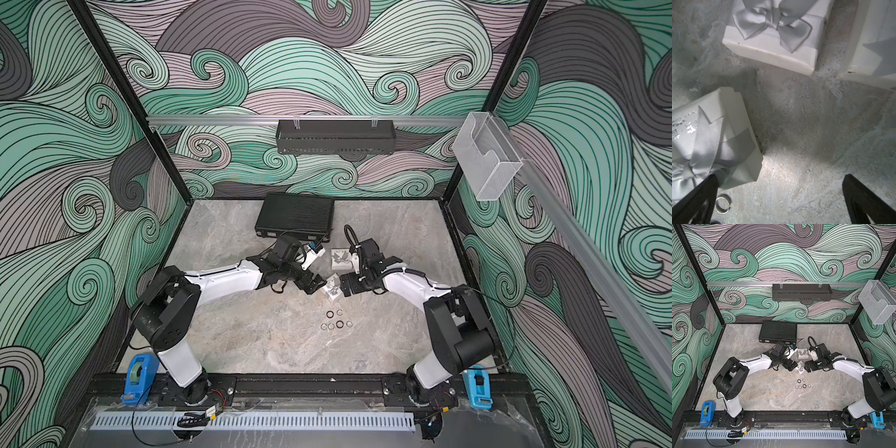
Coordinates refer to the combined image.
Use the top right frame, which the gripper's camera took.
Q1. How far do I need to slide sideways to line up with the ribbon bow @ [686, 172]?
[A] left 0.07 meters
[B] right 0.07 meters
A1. A

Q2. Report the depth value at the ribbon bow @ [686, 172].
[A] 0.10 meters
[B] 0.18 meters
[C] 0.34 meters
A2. A

